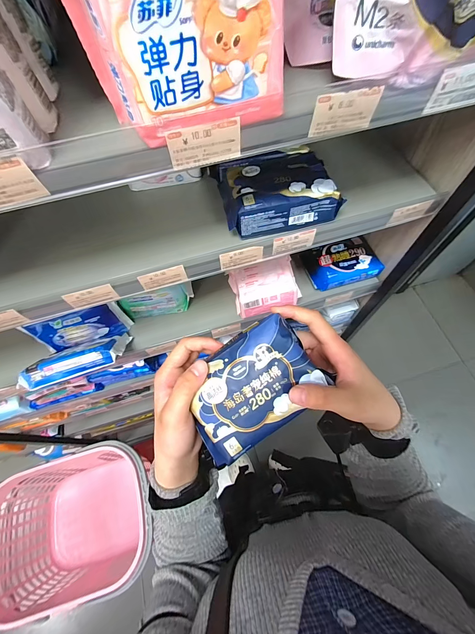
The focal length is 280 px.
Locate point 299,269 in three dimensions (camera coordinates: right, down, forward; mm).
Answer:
(128, -97, 569)

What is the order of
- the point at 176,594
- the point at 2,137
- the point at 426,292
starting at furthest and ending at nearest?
the point at 426,292, the point at 176,594, the point at 2,137

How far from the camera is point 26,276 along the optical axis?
41.0cm

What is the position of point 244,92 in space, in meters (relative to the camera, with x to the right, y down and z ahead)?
(0.005, -0.154, 0.190)

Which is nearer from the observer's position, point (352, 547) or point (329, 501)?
point (352, 547)

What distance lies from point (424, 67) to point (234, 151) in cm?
15.3

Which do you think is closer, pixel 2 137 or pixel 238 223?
pixel 2 137

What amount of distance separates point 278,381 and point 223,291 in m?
0.33

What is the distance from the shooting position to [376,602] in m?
0.21

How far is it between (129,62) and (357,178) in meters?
0.35

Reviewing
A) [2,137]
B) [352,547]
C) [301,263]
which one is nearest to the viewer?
[2,137]

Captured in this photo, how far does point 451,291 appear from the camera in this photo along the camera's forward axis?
5.309ft

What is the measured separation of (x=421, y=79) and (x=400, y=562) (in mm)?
393

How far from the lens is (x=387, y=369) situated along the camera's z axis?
154.7cm

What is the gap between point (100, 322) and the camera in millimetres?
468

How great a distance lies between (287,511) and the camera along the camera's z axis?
38.6cm

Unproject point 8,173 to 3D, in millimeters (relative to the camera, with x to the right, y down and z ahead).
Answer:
(-158, -99, 191)

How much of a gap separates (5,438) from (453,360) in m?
1.88

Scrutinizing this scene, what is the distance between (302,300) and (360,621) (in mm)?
427

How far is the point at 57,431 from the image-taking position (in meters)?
0.86

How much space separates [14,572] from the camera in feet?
2.13

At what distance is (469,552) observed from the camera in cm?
25.6
